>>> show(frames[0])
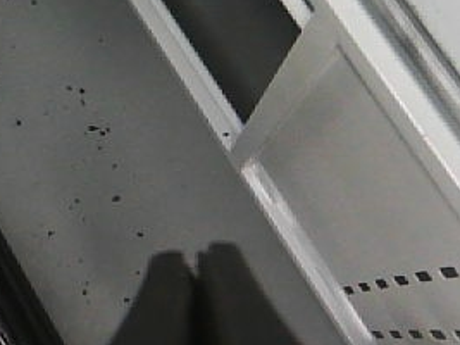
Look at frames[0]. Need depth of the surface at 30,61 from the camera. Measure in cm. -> 116.0 cm.
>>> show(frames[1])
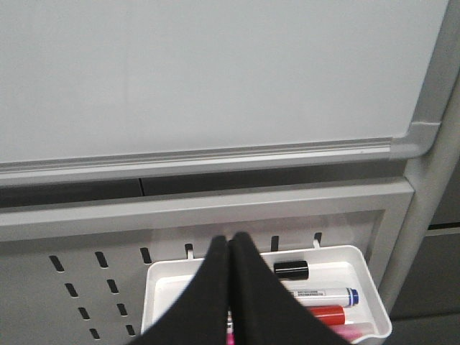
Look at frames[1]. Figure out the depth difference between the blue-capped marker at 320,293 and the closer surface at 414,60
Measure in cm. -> 8.2 cm.
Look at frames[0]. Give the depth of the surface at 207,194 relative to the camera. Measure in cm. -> 114.5 cm.
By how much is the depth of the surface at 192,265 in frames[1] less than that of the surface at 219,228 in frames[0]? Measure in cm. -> 80.7 cm.
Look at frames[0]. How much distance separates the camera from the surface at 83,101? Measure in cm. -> 115.4 cm.
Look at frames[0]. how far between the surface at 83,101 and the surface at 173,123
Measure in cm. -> 12.8 cm.
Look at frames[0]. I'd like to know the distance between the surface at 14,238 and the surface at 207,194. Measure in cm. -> 26.0 cm.
